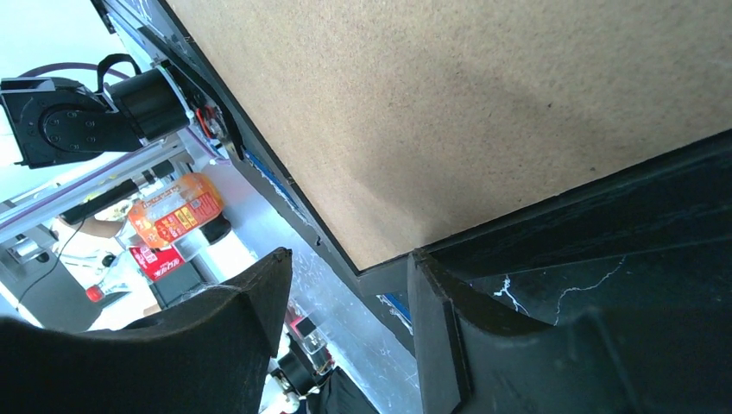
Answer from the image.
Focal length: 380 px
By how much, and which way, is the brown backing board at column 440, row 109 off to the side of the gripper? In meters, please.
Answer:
0.029 meters to the right
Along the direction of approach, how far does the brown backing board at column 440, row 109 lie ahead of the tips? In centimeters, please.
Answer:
approx. 0.9 centimeters
